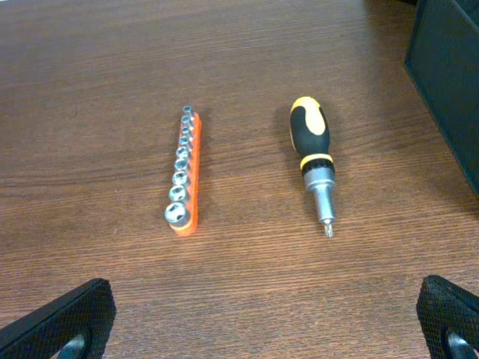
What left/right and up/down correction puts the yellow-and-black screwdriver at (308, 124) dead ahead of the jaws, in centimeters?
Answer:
right by 3.2, up by 0.2
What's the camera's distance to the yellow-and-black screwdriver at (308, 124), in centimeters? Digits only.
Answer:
24.8
